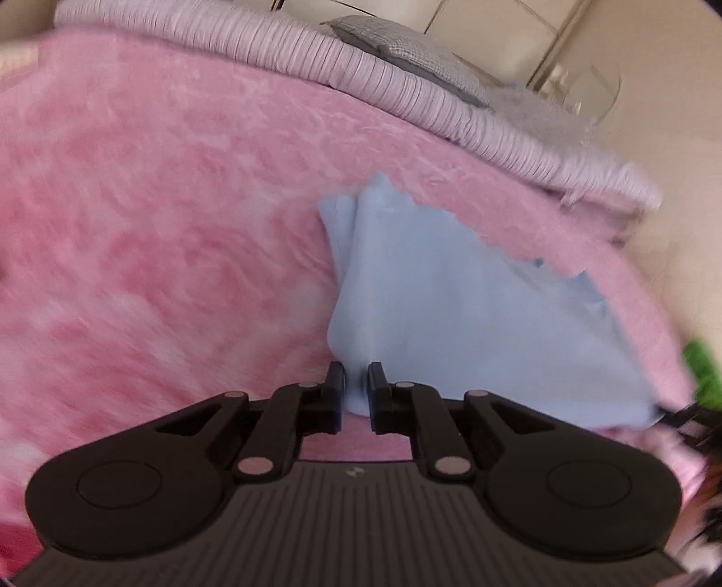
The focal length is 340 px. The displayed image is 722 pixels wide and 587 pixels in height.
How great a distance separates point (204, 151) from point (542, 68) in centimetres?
232.6

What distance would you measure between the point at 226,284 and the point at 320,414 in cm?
12.2

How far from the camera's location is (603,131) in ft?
4.106

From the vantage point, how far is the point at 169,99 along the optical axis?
346 mm

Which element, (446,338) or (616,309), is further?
(616,309)

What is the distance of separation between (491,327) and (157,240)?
240 millimetres

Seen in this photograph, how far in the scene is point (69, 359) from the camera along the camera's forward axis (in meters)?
0.115

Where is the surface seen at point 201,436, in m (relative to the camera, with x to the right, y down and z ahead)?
(-0.034, 0.034, 0.067)

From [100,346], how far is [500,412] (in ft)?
0.553

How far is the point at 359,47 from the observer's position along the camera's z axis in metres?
0.666

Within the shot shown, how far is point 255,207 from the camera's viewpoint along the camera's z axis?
0.260m

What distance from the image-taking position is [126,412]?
115 millimetres

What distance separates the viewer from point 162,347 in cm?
14.6

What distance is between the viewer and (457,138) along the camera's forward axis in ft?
2.271

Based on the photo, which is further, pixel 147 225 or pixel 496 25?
pixel 496 25

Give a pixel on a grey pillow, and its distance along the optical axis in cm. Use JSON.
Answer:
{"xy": [406, 54], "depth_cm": 60.9}

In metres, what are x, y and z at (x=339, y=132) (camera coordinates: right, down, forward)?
(-0.018, -0.231, 0.463)
